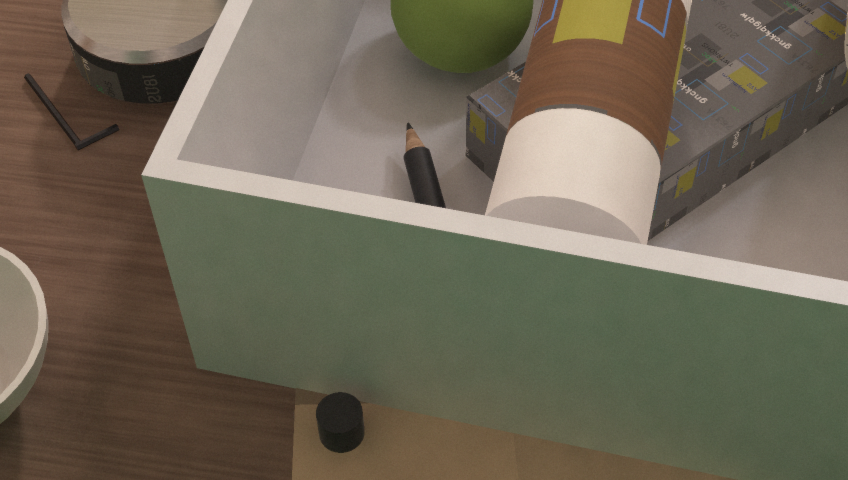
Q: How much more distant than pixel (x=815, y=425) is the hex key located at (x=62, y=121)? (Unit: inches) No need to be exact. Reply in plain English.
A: The difference in camera distance, the hex key located at (x=62, y=121) minus pixel (x=815, y=425), is 6 inches.
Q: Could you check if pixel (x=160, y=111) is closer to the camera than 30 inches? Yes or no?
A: Yes.
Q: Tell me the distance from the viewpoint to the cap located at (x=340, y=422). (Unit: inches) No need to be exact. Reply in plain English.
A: The range from the camera to the cap located at (x=340, y=422) is 19 inches.
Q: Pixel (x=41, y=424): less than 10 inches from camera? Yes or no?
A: No.
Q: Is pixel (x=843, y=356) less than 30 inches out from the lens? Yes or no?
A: Yes.
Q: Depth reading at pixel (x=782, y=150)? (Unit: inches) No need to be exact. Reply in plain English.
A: The range from the camera to pixel (x=782, y=150) is 23 inches.
